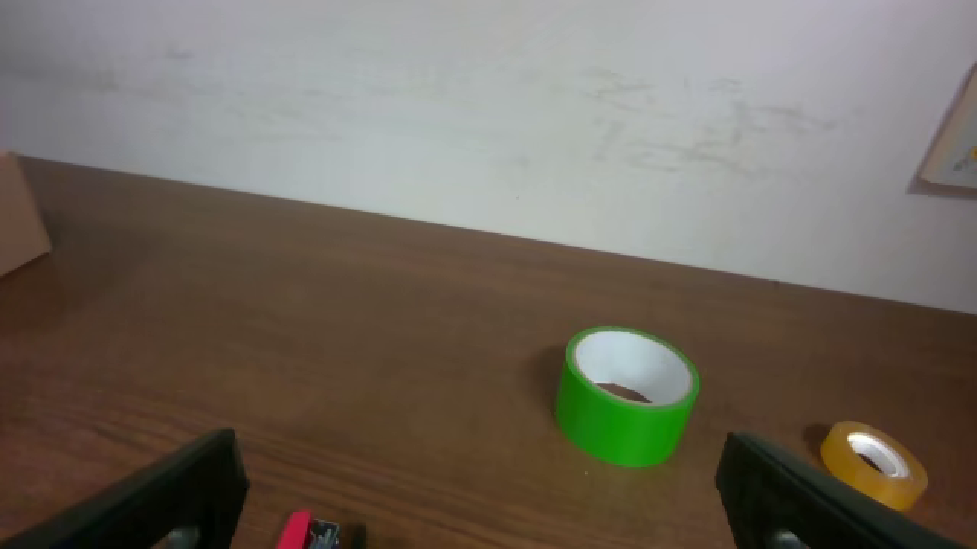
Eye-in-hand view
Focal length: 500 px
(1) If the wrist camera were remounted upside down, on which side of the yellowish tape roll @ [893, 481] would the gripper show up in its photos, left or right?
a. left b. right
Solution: b
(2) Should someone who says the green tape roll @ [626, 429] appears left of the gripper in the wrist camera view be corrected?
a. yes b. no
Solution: a
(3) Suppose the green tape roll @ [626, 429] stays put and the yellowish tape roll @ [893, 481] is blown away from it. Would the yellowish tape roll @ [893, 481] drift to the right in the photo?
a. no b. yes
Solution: b
